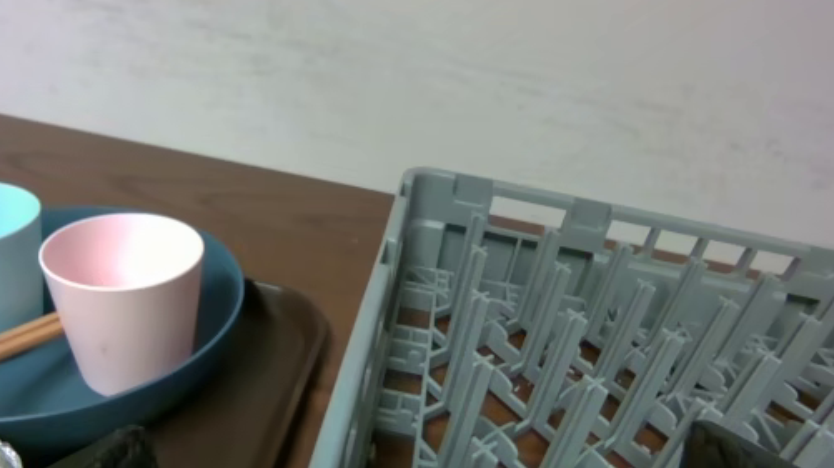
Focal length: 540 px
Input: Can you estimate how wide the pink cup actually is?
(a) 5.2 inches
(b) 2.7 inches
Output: b
